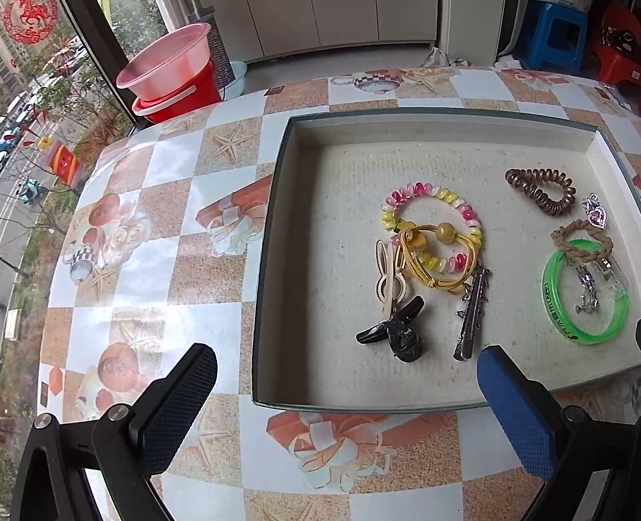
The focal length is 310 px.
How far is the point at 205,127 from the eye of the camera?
0.297 metres

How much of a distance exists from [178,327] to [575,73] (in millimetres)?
1952

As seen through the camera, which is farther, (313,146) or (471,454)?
(313,146)

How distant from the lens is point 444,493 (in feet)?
0.435

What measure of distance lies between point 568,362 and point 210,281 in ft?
0.841

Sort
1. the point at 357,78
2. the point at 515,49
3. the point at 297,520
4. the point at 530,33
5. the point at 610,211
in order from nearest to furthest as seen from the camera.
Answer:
the point at 297,520 < the point at 610,211 < the point at 357,78 < the point at 530,33 < the point at 515,49

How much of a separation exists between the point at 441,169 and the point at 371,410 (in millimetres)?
183

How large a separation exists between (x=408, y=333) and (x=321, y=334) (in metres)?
0.054

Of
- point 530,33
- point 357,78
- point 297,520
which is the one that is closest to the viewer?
point 297,520

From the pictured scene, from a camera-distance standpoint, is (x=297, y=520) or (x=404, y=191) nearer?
(x=297, y=520)

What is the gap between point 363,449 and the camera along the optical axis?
0.155 m

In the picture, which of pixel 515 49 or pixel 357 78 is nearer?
pixel 357 78

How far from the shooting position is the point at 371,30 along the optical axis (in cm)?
118.3

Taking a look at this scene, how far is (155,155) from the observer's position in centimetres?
29.9

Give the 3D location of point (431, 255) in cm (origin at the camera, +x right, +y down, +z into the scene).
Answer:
(7.2, -0.3, 19.3)

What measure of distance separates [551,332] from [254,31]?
1.617 m

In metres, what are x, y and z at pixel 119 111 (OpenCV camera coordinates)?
(-0.865, -0.618, 1.007)

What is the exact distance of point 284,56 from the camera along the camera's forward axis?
1.403m

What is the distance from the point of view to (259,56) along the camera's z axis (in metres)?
1.332

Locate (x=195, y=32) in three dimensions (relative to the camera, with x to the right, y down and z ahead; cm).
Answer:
(-48.9, -84.0, 86.6)

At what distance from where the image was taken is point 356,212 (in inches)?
8.68

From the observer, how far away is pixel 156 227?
258 millimetres

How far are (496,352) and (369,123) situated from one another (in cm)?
20.1
